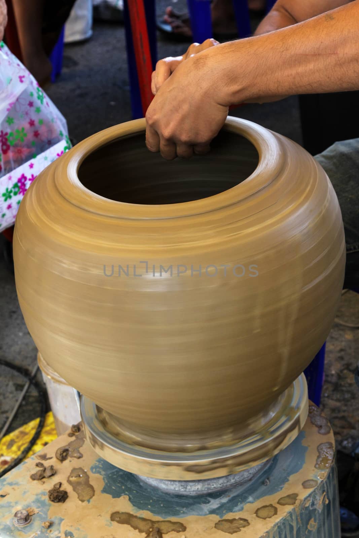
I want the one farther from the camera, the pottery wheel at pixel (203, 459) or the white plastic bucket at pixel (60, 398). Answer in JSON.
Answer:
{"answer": "white plastic bucket"}
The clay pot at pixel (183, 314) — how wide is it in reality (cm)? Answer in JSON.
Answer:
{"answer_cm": 36.4}
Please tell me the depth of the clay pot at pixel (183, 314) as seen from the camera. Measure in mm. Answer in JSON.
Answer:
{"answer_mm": 968}
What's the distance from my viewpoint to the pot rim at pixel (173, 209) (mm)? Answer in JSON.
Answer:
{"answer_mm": 1009}
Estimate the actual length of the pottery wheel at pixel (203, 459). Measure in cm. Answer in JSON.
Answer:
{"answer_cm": 25.0}
